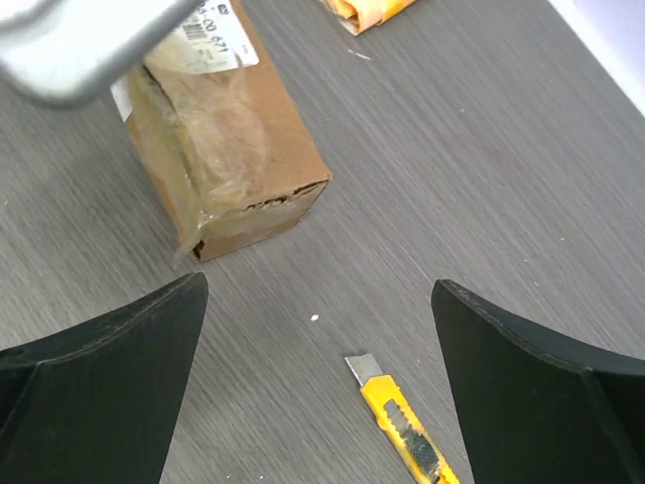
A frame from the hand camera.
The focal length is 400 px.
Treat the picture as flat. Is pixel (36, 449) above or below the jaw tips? below
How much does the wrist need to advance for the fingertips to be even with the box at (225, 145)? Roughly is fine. 8 cm
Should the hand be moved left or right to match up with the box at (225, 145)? left
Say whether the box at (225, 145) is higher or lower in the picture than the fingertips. higher
